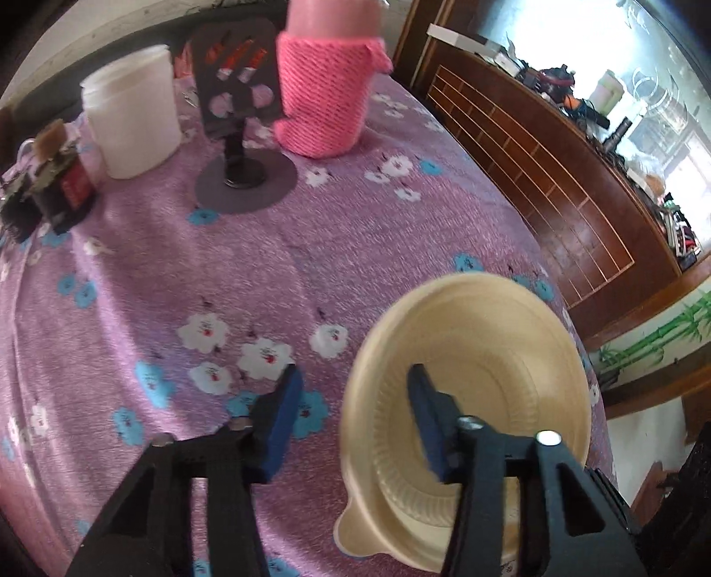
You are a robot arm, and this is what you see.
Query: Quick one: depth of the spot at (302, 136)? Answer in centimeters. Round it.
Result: About 18 cm.
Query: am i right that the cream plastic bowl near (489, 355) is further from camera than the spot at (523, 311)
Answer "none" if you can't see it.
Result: Yes
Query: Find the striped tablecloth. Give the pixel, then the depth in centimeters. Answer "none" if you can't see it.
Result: none
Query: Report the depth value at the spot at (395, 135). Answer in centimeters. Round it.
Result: It's 24 cm away.
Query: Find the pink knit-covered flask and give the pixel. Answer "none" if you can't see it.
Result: (329, 84)
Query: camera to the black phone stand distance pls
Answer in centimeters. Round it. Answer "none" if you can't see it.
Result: Looks like 16 cm.
